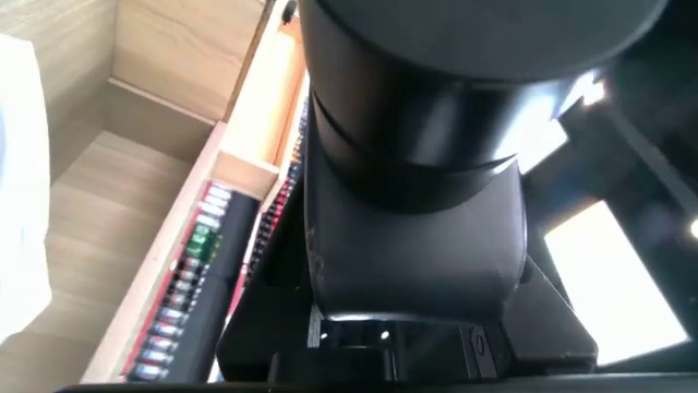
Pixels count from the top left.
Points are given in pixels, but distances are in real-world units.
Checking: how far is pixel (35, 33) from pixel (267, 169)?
Roughly 50.4 cm
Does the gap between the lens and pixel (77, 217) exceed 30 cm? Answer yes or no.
Yes
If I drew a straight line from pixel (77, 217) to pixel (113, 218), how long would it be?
Roughly 5.4 cm
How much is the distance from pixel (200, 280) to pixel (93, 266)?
Roughly 17.5 cm
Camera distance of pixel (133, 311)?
Roughly 44.1 cm
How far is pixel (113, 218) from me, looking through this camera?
Roughly 65.3 cm
